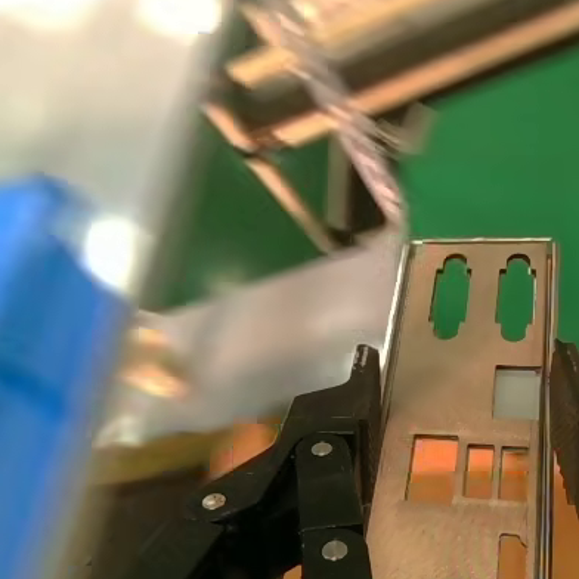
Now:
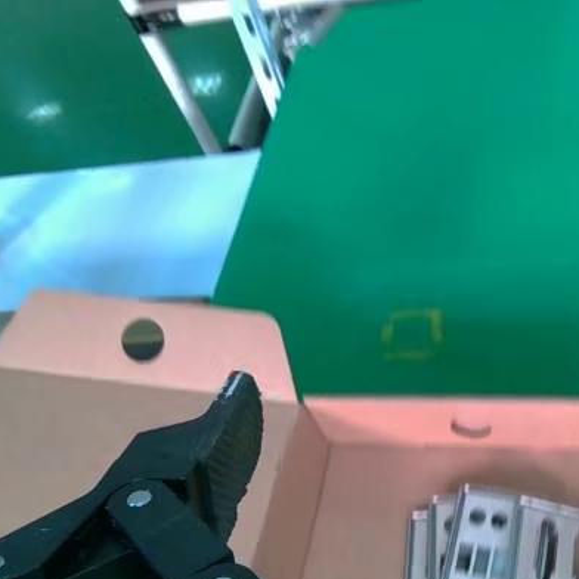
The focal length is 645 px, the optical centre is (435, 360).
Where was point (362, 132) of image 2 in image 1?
[484, 221]
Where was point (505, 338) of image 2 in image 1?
out of view
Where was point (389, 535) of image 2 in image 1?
out of view
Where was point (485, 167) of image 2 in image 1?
out of view
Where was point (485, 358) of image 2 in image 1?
out of view
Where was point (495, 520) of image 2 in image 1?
out of view
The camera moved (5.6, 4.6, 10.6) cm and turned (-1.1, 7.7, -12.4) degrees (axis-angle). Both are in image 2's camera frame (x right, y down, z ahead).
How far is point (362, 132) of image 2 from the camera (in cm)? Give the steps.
In image 1: (484, 221)
Lens distortion: small
Without the rotation = (484, 221) rotated by (1.1, -7.7, 12.4) degrees = (428, 213)
Parallax in y = 213 - 132 = 81 px
Pixels from centre = 213 - 360 = -147 px
Depth = (focal length * move down - pixels from centre * move ahead) / parallax = (645 * 4.6 - (-147) * 10.6) / 81 = (2967 - (-1558.2)) / 81 = 4525.2 / 81 = 55.9 cm
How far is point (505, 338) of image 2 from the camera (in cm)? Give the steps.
In image 1: out of view, so can't triangulate
Estimated depth: about 40.4 cm
